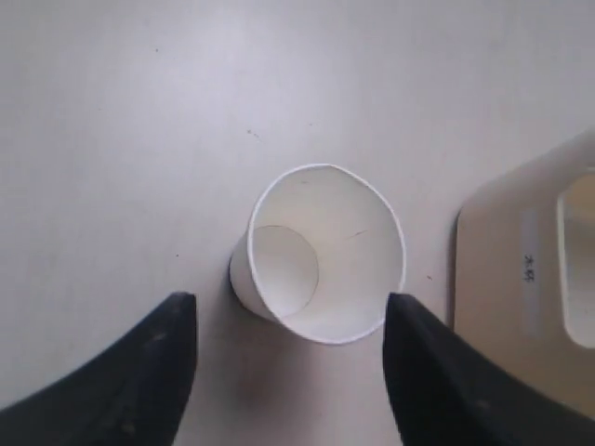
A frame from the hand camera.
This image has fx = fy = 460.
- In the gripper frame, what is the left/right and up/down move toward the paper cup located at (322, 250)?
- 0.017 m right and 0.046 m down
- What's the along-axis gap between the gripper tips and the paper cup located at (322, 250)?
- 0.138 m
